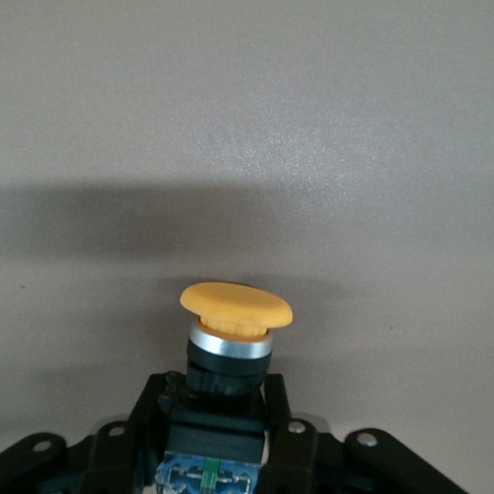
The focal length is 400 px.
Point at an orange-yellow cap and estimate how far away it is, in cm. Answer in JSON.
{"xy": [238, 310], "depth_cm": 13.3}
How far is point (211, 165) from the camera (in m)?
0.159
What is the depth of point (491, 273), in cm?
17.1
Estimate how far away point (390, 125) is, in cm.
16.0
